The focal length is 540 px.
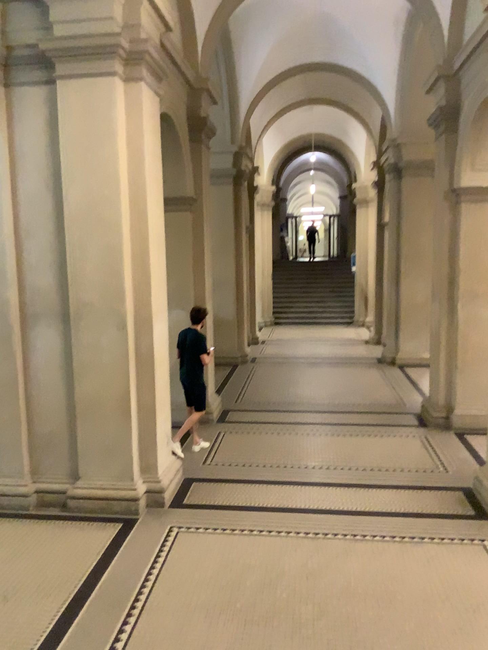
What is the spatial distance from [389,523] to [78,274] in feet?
11.7

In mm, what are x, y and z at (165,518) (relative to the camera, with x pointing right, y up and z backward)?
(-725, -1773, -4902)

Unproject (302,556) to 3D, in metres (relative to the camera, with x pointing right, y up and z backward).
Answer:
(0.46, -1.86, -4.29)

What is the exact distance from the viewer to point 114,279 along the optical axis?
4.89 meters

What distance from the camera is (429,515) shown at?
16.2 feet

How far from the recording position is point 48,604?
372 cm

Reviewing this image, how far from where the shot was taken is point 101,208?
15.9ft

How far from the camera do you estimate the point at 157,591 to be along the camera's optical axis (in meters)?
3.84

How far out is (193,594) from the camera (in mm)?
3807

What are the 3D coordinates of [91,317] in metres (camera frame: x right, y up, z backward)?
(-1.39, 0.05, -4.88)

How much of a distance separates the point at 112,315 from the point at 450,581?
348 cm

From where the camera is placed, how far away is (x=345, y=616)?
3.55 meters

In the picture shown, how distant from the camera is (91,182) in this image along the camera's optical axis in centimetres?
483

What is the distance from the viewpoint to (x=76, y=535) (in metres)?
4.65
